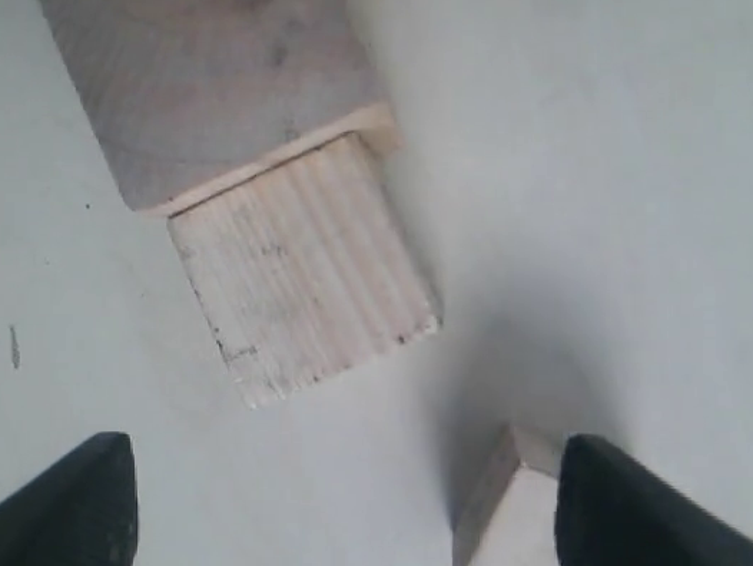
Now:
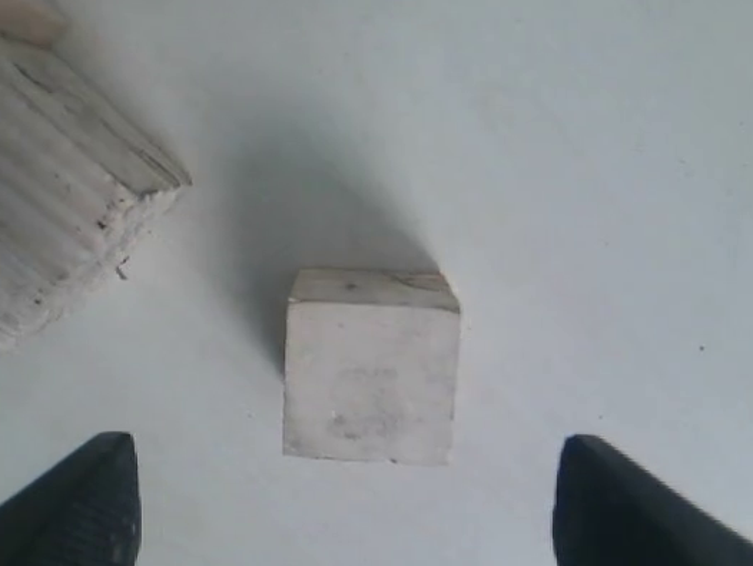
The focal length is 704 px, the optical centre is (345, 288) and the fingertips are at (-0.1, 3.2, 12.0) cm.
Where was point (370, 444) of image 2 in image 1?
out of view
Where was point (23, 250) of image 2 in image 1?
[325, 333]
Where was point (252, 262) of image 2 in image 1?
[464, 401]
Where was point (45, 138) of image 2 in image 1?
[390, 252]
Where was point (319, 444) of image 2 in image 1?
out of view
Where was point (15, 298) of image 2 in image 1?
[298, 369]
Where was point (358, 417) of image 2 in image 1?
out of view
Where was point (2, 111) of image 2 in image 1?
[365, 218]
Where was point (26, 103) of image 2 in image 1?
[388, 220]
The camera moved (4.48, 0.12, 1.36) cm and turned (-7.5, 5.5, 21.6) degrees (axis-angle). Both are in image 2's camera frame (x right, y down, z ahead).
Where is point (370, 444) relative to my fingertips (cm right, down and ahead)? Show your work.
Same point in image 1: out of view, so can't triangulate
Estimated depth ≈ 16.4 cm
Right of the camera = (x - centre x) × depth / focal length = (370 - 345) × 16.4 / 704 = 0.6 cm
Down from the camera = (y - centre y) × depth / focal length = (444 - 288) × 16.4 / 704 = 3.6 cm
From the fingertips = (right, down, depth) - fingertips = (0.6, 3.6, 16.4) - (-0.1, 3.2, 12.0) = (0.7, 0.4, 4.4) cm
Between the fingers? no
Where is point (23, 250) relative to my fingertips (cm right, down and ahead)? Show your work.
Same point in image 1: (325, 333)
Lens distortion: small
Corrected for the turn = (325, 333) rotated by (7.5, -5.5, -21.6) degrees = (259, 260)
Shift in x = 259 - 23 = 236 px
Pixels from centre = 259 - 345 = -86 px
Depth = (focal length × move right - pixels from centre × move ahead) / shift = (704 × 4.48 - (-86) × 1.36) / 236 = (3153.92 - (-116.96)) / 236 = 3270.88 / 236 = 13.9 cm
Right of the camera = (x - centre x) × depth / focal length = (23 - 345) × 13.9 / 704 = -6.4 cm
Down from the camera = (y - centre y) × depth / focal length = (250 - 288) × 13.9 / 704 = -0.8 cm
From the fingertips = (right, down, depth) - fingertips = (-6.4, -0.8, 13.9) - (-0.1, 3.2, 12.0) = (-6.3, -4.0, 1.9) cm
Between the fingers? no
